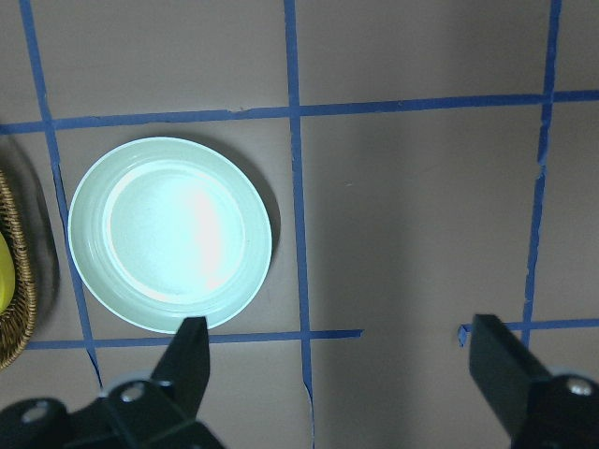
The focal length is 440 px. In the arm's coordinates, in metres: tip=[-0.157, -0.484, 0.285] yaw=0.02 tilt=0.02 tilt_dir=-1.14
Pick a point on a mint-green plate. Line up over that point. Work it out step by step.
Mint-green plate: at (171, 238)
Spot straight below the gripper: (322, 197)
Gap right in the image ≈ -0.154 m
Gap up in the image ≈ -0.039 m
Image right, in the arm's axes = (cos(yaw), sin(yaw)) = (cos(0.02), sin(0.02)) = (1.000, 0.020)
Image up, in the arm's axes = (-sin(yaw), cos(yaw)) = (-0.020, 1.000)
Move = gap right × image right + gap up × image up = -0.154 × (1.000, 0.020) + (-0.039) × (-0.020, 1.000) = (-0.153, -0.042) m
Target = tip + move = (-0.157, -0.484) + (-0.153, -0.042) = (-0.310, -0.526) m
Distance to move = √((-0.153)² + (-0.042)²) = 0.159 m
Lined up to begin with (within 0.02 m)? 0.159 ≥ 0.02, so no
